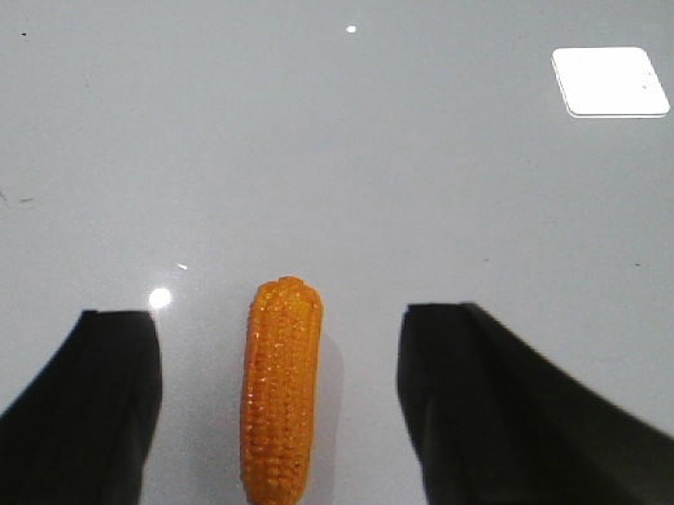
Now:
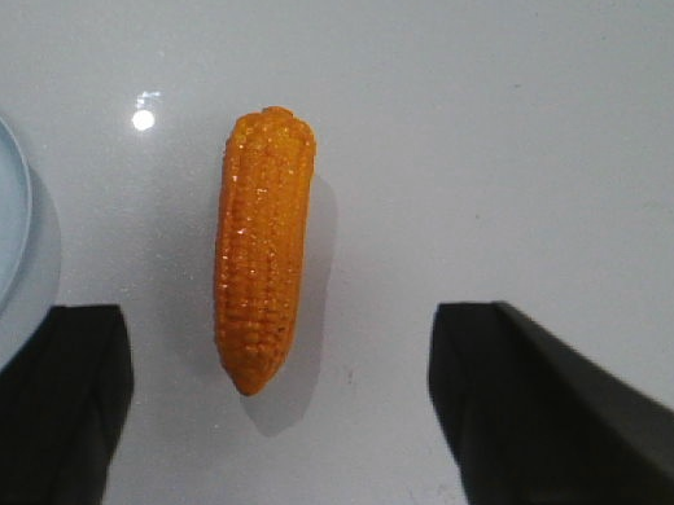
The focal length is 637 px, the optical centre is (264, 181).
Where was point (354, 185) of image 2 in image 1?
[356, 343]
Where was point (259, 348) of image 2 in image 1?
[279, 481]
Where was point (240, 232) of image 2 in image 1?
[262, 380]
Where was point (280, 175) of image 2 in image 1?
[294, 332]
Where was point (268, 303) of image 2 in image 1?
[286, 441]
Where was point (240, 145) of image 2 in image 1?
[261, 307]
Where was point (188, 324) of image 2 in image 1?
[217, 467]
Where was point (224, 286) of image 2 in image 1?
[249, 427]
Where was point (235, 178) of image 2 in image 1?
[257, 334]
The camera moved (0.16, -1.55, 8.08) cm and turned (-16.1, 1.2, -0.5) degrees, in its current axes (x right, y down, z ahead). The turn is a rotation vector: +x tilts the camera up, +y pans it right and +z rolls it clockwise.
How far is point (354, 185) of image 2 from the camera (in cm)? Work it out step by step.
In image 1: (356, 343)
Lens distortion: small
With the camera's turn undone = (356, 343) rotated by (16.1, -1.2, 0.5) degrees = (339, 161)
Shift in y = 161 − 185 = -24 px
Pixels from centre = 161 − 181 = -20 px
Depth = (focal length × move down − pixels from centre × move ahead) / shift = (637 × (-1.55) − (-20) × 8.08) / (-24) = (-987.35 − (-161.6)) / (-24) = -825.75 / (-24) = 34.4 cm
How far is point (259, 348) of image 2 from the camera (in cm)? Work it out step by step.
In image 1: (279, 481)
Lens distortion: small
With the camera's turn undone = (279, 481) rotated by (16.1, -1.2, 0.5) degrees = (263, 283)
Shift in y = 283 − 348 = -65 px
Pixels from centre = 283 − 181 = 102 px
Depth = (focal length × move down − pixels from centre × move ahead) / shift = (637 × (-1.55) − 102 × 8.08) / (-65) = (-987.35 − 824.16) / (-65) = -1811.51 / (-65) = 27.9 cm
